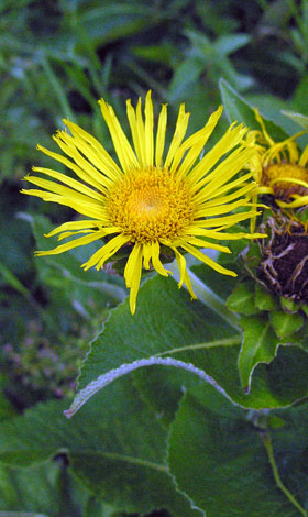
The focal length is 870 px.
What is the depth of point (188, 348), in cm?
26.6
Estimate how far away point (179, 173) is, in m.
0.273
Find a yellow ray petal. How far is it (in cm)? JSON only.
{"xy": [149, 131], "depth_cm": 27.5}
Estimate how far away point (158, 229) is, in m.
0.259
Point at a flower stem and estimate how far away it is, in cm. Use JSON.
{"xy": [208, 297], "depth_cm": 27.1}
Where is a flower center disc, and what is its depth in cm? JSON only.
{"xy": [151, 205], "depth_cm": 26.6}
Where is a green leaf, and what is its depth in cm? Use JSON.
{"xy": [255, 347], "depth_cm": 25.3}
